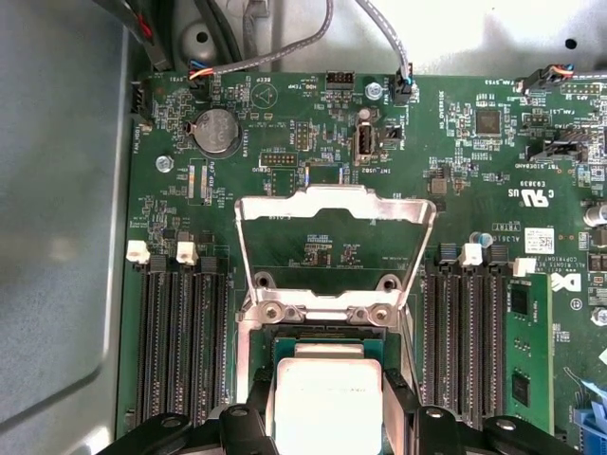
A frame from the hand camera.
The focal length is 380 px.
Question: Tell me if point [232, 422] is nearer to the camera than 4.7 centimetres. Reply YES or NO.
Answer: NO.

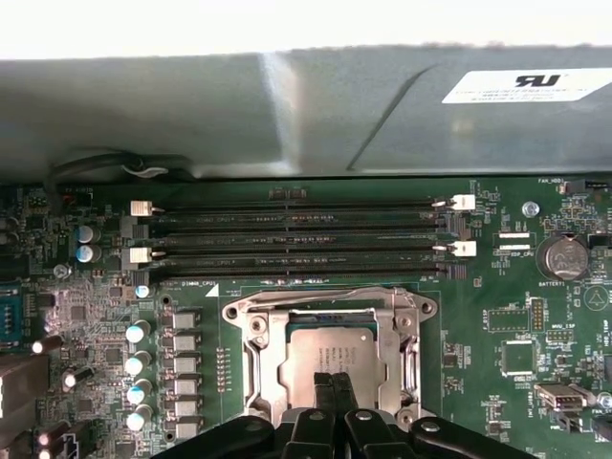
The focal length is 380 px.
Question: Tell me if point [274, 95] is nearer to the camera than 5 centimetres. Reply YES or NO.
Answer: NO.

